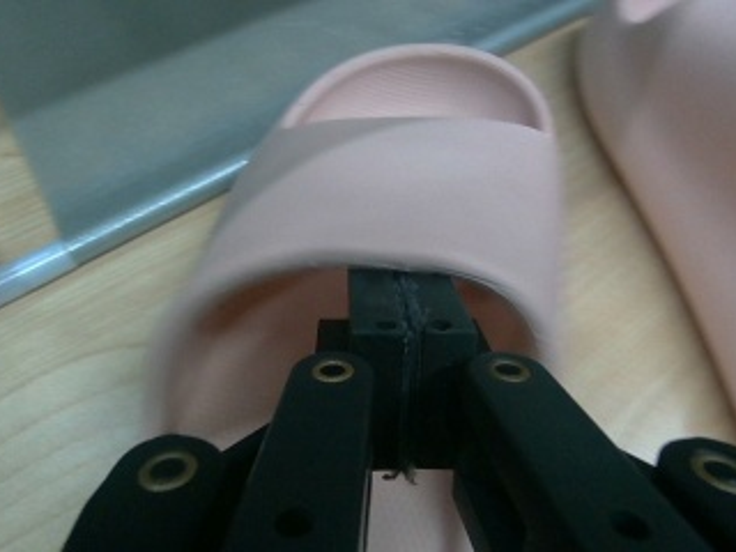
- What's the z-distance of the surface at (201, 47) from the camera in meters?
- 0.226 meters.
- What is the Euclidean distance between the surface at (201, 47) and the surface at (100, 270) in meters?
- 0.118 meters.
- what is distance of the surface at (100, 270) to the camera
Give it in meters.
- 0.173 meters.
- Find the depth of the surface at (624, 49). Give it in meters.
- 0.197 meters.
- closer to camera: the surface at (583, 493) or the surface at (19, 336)?
- The surface at (583, 493).
- Is the surface at (118, 261) more than 0.09 meters from where the picture was taken? True or false?
- True.
- Estimate how far from the lens the surface at (297, 470) is. Give it in meters.
- 0.055 meters.
- Distance, the surface at (19, 336) to the surface at (583, 493) in meters?
- 0.176 meters.
